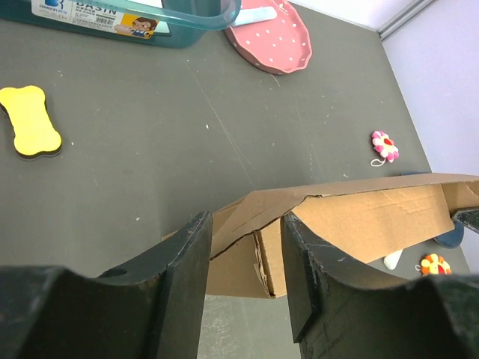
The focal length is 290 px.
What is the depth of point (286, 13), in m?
0.57
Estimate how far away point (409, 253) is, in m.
0.56
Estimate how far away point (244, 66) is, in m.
0.48
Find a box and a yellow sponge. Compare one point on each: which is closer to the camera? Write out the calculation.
Box: pixel (371, 218), depth ≈ 23.9 cm
Yellow sponge: pixel (37, 138), depth ≈ 27.9 cm
Depths: 23.9 < 27.9
Closer: box
